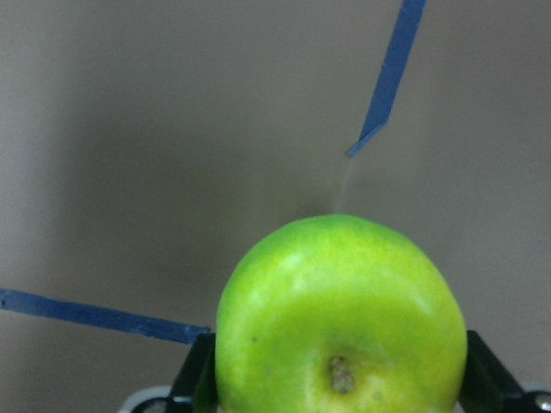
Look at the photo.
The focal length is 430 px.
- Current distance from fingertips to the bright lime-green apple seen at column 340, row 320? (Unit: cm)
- about 3.4cm
